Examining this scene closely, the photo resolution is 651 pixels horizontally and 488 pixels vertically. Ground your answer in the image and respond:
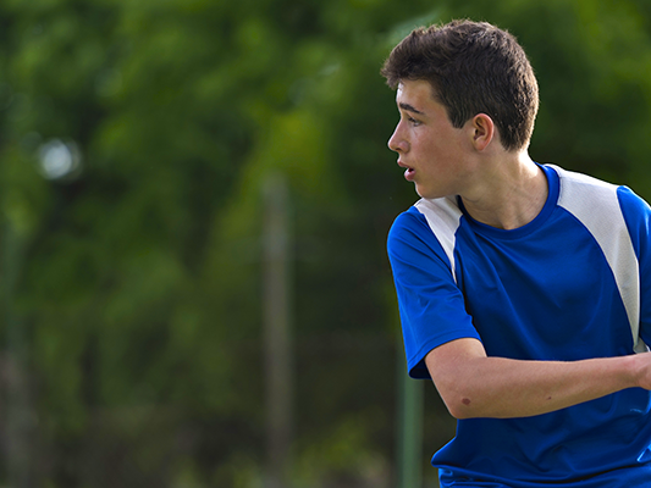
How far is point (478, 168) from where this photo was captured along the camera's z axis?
4.40 meters

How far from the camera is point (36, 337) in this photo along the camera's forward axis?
1626 centimetres

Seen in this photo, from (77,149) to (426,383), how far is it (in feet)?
36.4

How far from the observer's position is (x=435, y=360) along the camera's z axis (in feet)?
13.8

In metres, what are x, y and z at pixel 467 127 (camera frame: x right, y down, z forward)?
(0.26, -0.22, 4.31)

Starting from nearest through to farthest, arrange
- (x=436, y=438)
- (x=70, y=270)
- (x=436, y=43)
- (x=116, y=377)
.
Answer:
(x=436, y=43) < (x=436, y=438) < (x=116, y=377) < (x=70, y=270)

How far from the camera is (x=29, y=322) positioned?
16.3 metres

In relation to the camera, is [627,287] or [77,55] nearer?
[627,287]

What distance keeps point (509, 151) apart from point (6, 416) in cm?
1217

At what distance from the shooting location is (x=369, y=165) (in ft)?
57.7

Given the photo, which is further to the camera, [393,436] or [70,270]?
[70,270]

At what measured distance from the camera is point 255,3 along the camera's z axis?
23.4 metres

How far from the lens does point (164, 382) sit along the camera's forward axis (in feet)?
57.5

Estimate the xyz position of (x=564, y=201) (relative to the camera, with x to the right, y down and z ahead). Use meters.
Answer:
(0.48, -0.08, 4.58)

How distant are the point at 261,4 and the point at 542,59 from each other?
22.6ft

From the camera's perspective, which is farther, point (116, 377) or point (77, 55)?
point (77, 55)

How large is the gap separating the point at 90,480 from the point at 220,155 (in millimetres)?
7063

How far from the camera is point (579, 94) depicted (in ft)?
56.3

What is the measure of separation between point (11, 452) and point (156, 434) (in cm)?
106

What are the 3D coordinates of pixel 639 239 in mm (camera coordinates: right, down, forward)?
(616, -8, 4520)

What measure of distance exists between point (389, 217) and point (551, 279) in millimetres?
11714

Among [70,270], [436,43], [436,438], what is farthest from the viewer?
[70,270]

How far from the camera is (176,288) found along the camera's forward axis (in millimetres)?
19243
